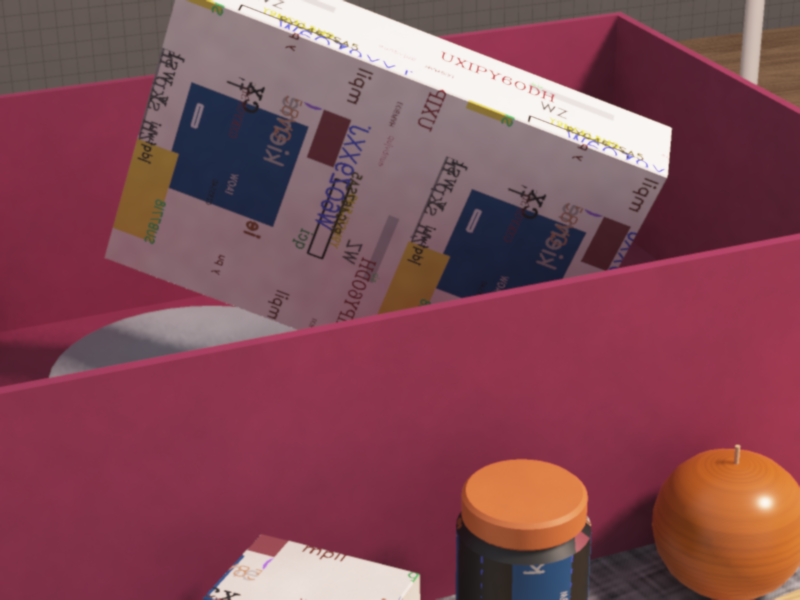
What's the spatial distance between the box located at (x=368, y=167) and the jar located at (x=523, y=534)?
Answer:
266 mm.
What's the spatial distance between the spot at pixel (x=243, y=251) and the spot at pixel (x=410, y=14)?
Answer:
3231 mm.
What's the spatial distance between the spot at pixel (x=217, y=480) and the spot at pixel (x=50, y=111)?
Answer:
398 mm.
